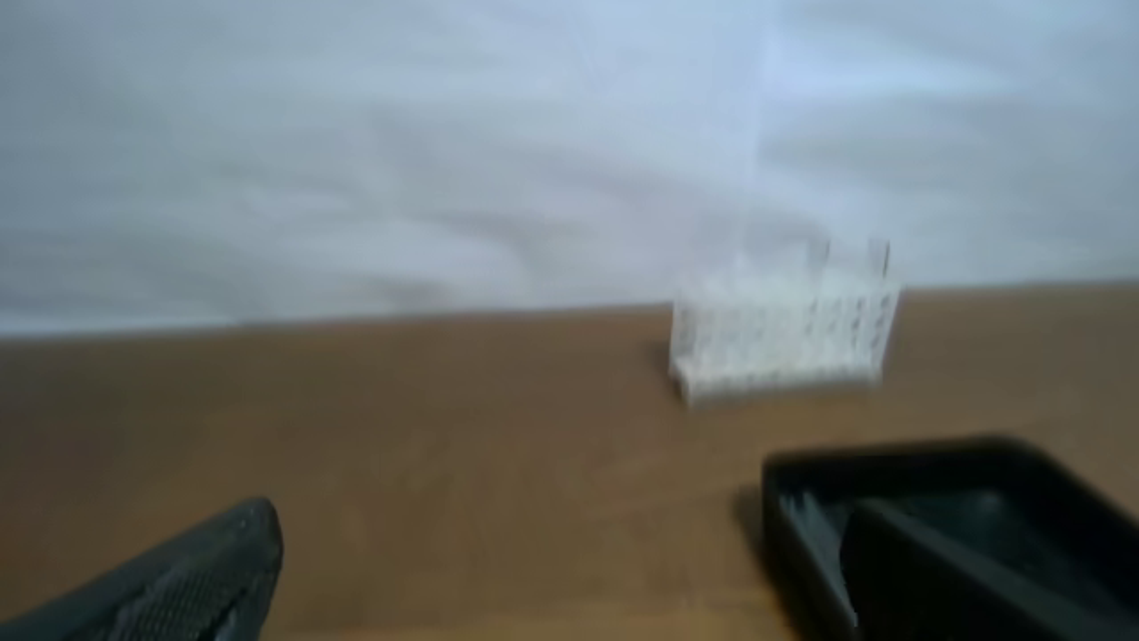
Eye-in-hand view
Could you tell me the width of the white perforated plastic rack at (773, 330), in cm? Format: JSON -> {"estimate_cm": 9.8}
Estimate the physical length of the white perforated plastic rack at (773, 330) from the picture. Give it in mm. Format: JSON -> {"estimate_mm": 190}
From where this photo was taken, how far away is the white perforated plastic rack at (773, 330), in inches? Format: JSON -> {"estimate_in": 18.8}
